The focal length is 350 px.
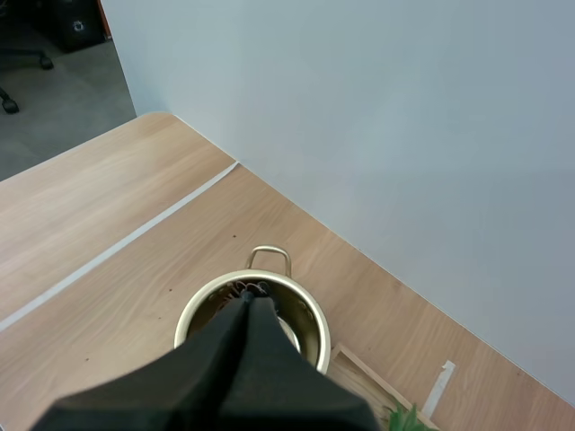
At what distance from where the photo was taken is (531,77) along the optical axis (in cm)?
27.0

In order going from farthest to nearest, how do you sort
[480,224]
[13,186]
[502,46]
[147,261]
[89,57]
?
[89,57] → [13,186] → [147,261] → [480,224] → [502,46]

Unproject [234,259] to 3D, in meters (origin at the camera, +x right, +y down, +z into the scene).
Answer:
(-0.080, 0.059, 0.509)

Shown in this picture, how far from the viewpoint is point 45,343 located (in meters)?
0.405

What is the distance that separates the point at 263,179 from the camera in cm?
60.8

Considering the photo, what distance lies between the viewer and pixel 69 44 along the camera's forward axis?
197.3 cm

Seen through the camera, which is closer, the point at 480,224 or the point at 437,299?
the point at 480,224

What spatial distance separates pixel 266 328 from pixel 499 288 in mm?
409

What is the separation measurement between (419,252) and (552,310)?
0.154m

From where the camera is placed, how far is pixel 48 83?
1.805 meters

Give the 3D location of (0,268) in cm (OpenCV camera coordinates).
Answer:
(-37.8, 6.5, 45.0)

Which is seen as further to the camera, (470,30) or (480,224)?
(480,224)

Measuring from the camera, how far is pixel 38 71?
1.861 meters

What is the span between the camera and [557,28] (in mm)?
244

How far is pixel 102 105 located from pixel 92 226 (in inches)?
60.30

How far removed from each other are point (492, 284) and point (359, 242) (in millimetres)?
186

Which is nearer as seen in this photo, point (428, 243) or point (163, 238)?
point (428, 243)

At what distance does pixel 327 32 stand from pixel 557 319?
401 millimetres

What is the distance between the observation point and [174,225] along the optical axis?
530 millimetres

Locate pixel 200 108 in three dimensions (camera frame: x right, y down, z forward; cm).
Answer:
(-15.6, -19.5, 61.0)

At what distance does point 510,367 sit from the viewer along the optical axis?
0.460 metres

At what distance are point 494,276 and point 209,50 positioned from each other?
1.586ft

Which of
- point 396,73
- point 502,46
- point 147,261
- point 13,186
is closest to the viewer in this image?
point 502,46
